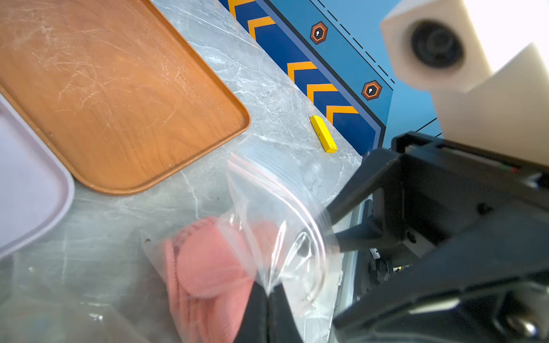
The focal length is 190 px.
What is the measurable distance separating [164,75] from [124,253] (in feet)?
0.70

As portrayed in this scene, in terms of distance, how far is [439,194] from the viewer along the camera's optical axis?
100 mm

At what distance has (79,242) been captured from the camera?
138 millimetres

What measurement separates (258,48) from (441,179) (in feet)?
1.69

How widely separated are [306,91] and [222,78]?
12.22 inches

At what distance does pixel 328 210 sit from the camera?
0.12 meters

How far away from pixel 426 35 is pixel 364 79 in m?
0.50

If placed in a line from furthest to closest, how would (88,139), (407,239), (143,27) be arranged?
(143,27) → (88,139) → (407,239)

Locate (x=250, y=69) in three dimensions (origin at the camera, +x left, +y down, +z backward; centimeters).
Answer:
(3.9, -20.2, -41.9)

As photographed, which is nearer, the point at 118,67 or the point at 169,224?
the point at 169,224

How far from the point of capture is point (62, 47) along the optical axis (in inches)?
7.86

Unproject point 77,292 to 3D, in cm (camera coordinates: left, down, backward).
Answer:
(12.5, 7.6, -12.6)

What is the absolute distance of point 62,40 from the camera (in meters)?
0.20

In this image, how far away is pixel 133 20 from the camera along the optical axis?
28.1 cm

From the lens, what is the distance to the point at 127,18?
0.906ft

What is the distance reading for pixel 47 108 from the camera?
164 millimetres

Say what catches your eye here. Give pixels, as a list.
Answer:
- clear ziploc bag (267,207)

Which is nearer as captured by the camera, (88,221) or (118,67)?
(88,221)
